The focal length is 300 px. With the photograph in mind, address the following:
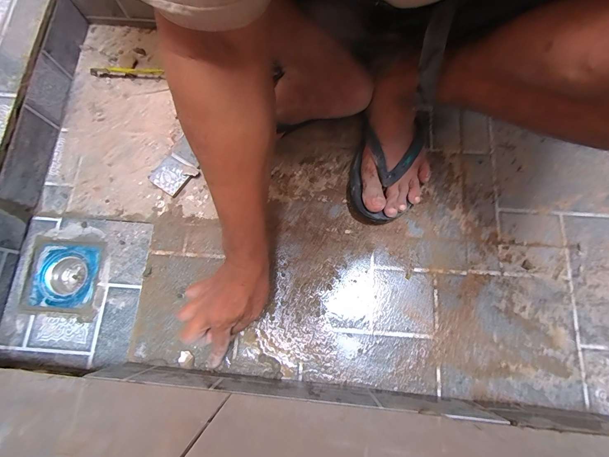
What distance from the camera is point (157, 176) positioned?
0.497 metres

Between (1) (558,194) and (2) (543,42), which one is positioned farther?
(1) (558,194)

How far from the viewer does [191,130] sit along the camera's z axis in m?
0.294

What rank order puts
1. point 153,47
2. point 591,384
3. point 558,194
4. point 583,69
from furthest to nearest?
point 153,47 > point 558,194 > point 591,384 > point 583,69

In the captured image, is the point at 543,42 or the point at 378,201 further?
the point at 378,201

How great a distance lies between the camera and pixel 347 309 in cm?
45.3

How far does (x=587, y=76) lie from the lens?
0.226m

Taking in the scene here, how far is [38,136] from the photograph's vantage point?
0.484 metres

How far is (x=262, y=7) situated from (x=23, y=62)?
0.463 metres

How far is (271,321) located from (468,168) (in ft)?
1.348

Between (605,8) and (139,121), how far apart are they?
59.9cm

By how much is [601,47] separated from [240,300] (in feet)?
1.326

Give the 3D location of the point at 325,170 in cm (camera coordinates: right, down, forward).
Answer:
(3.6, -9.9, 50.6)

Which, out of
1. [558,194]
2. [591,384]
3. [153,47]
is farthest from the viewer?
[153,47]

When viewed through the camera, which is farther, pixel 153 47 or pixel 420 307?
pixel 153 47

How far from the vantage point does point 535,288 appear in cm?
45.6

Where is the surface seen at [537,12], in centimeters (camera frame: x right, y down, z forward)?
(19.1, -17.7, 24.4)

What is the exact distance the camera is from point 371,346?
0.441 meters

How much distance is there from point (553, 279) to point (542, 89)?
32.8 cm

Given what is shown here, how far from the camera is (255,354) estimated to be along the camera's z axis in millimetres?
440

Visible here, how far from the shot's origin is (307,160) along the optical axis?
0.509 metres

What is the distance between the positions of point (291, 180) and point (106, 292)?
341mm

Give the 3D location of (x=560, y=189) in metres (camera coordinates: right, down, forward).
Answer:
(0.421, -0.065, 0.489)
